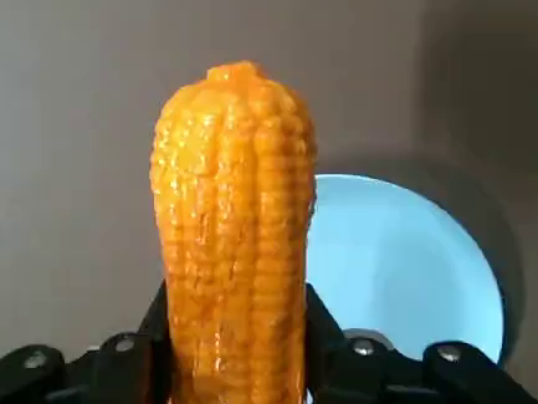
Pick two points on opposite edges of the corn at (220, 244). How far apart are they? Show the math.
True span ~ 3.5 cm
Edges: (162, 244), (305, 244)
Span in pixels = 305 - 162 = 143 px
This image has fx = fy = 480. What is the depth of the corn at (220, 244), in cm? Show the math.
Depth = focal length * true span / span in pixels = 480 * 3.5 / 143 = 11.7 cm
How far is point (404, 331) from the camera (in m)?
0.268
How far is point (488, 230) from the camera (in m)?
0.258
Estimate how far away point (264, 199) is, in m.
0.113
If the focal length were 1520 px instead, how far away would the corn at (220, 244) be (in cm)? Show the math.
Depth = focal length * true span / span in pixels = 1520 * 3.5 / 143 = 37.2 cm
